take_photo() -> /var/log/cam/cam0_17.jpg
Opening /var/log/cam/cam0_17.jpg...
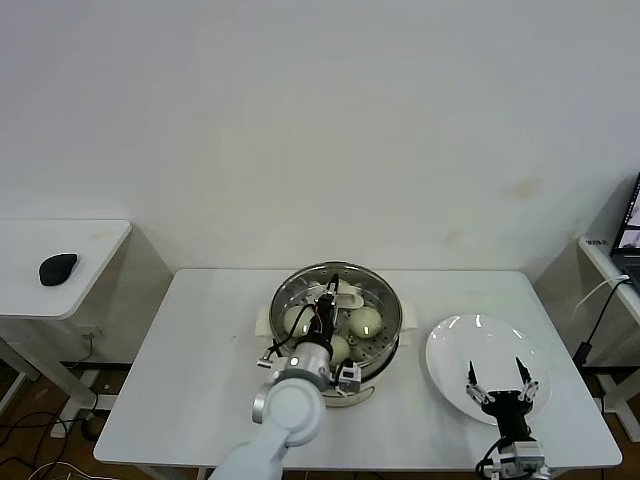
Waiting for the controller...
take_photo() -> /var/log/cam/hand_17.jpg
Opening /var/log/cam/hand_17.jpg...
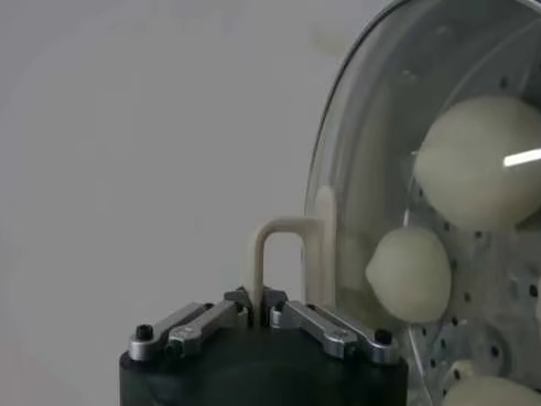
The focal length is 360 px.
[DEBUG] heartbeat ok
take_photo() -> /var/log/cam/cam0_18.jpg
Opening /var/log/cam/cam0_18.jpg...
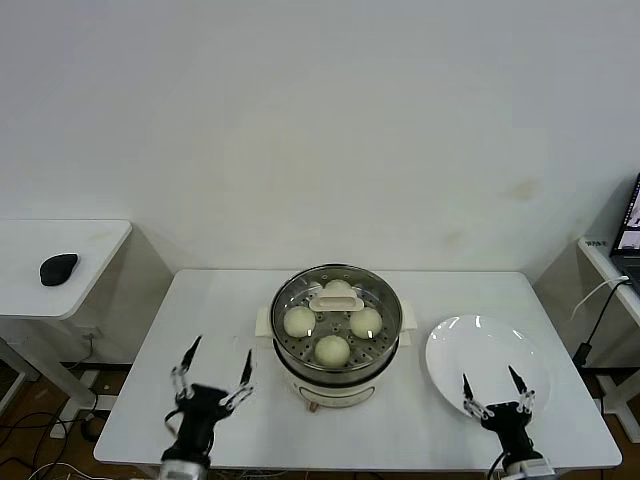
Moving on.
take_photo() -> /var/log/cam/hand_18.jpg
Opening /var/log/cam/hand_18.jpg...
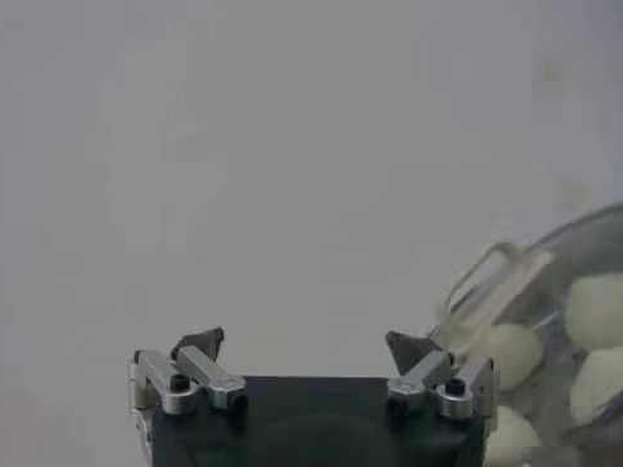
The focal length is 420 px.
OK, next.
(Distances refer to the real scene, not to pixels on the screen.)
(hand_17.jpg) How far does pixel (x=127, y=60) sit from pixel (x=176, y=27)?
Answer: 0.092 meters or so.
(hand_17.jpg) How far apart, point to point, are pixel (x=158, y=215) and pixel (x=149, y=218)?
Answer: The distance is about 0.013 meters.
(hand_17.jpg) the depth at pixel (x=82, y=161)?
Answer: I'd say 0.490 meters.
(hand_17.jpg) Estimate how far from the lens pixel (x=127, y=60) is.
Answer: Depth: 0.524 meters.
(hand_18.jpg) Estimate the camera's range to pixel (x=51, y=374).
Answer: Maybe 0.594 meters.
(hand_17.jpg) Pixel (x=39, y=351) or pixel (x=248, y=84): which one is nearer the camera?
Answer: That's pixel (x=39, y=351).
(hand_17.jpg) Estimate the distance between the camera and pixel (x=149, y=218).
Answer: That's 0.497 meters.
